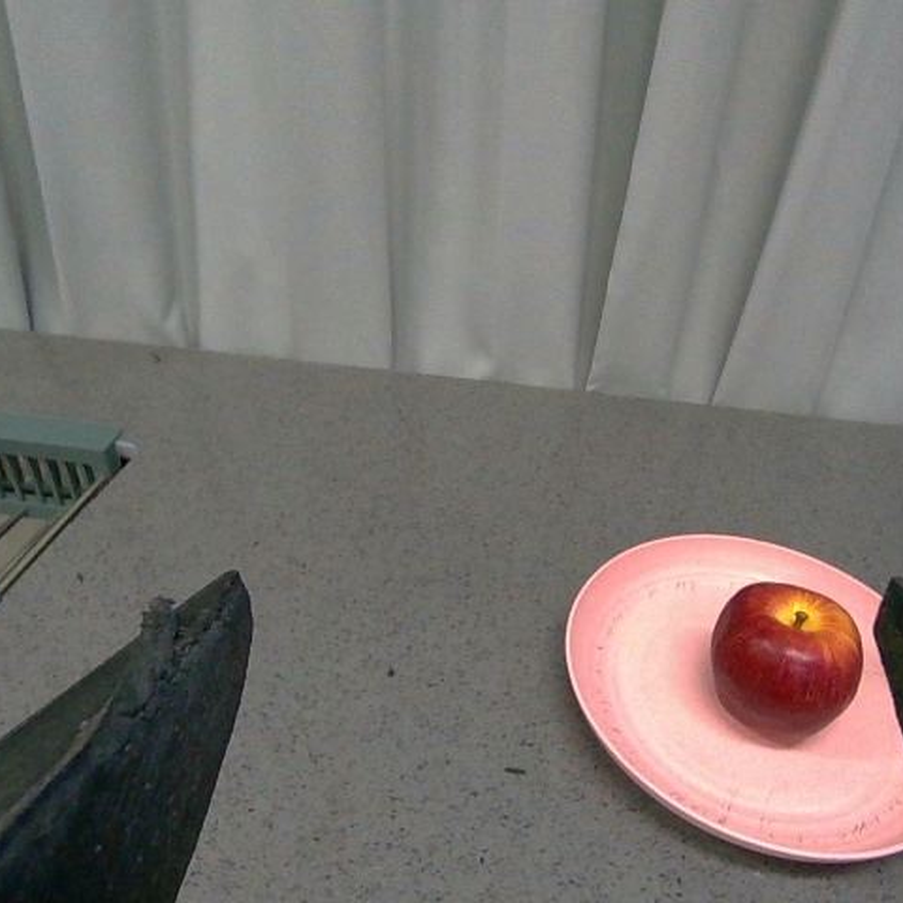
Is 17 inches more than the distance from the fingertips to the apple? yes
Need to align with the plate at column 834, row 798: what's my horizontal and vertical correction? Jog 6.7 inches right and 11.0 inches down.
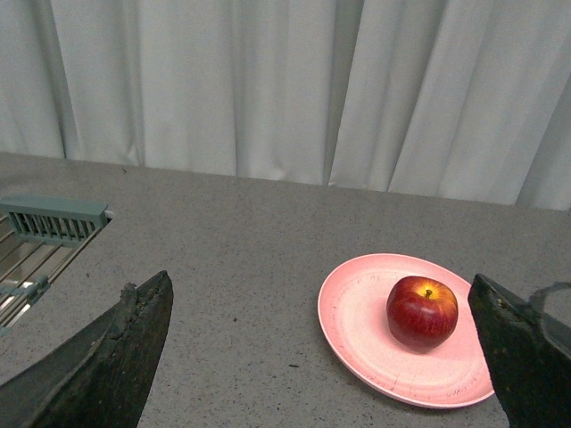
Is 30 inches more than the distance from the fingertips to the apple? yes
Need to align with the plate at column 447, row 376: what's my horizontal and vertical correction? Jog 6.7 inches right and 11.0 inches down.
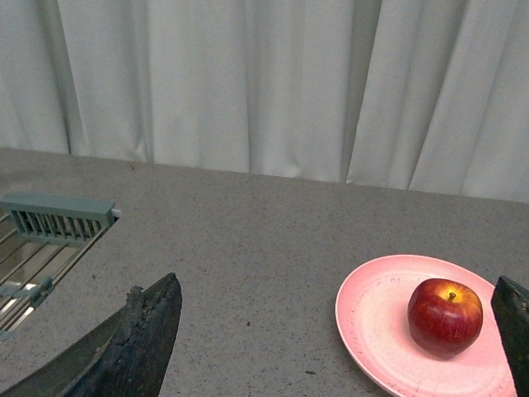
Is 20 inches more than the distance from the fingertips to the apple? yes
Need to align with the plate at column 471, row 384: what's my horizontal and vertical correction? Jog 6.8 inches right and 11.0 inches down.
